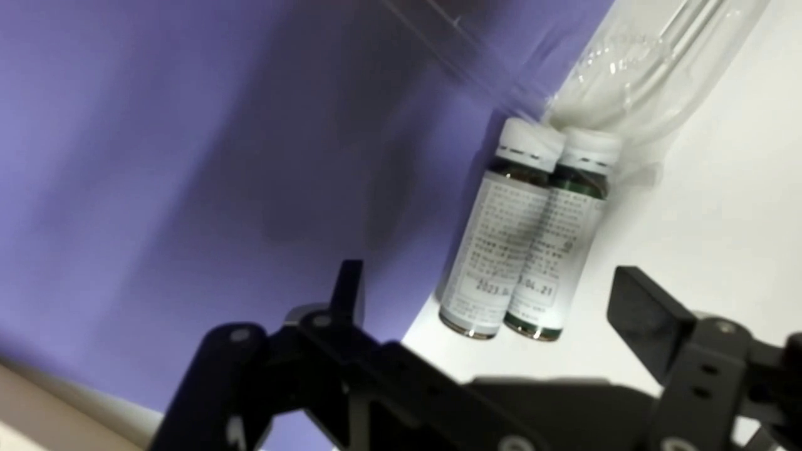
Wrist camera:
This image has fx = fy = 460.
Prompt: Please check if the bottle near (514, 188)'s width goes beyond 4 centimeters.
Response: no

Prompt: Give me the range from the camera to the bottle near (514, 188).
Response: roughly 165 millimeters

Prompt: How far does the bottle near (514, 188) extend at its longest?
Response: roughly 83 millimeters

